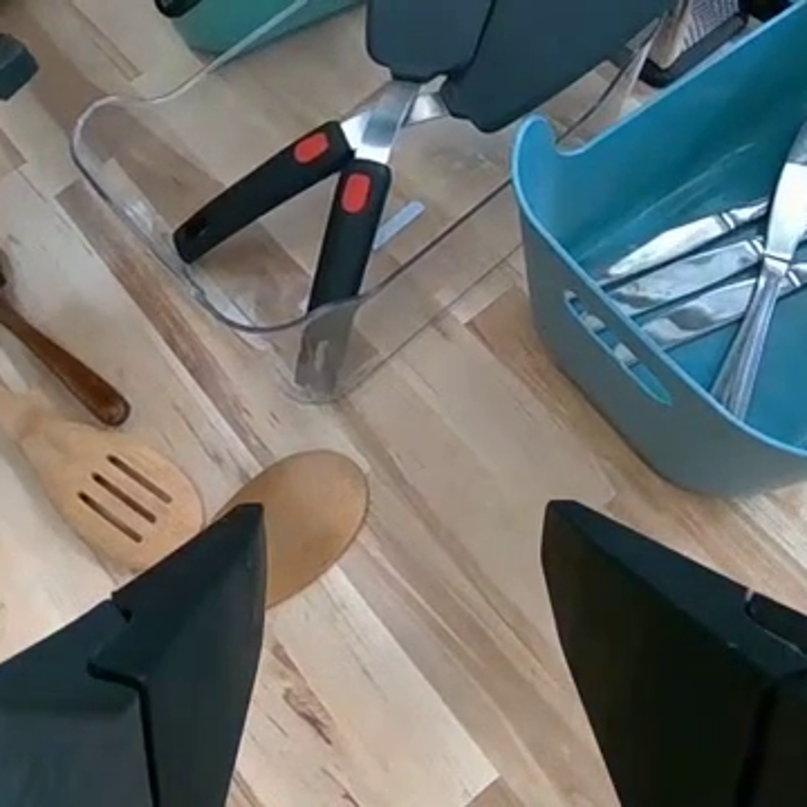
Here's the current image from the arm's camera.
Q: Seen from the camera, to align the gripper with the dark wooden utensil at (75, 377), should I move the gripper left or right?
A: Left
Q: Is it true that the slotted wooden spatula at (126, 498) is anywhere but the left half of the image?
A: No
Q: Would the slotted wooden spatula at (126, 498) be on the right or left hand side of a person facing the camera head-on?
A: Right
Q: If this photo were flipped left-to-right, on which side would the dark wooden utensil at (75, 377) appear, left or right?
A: Right
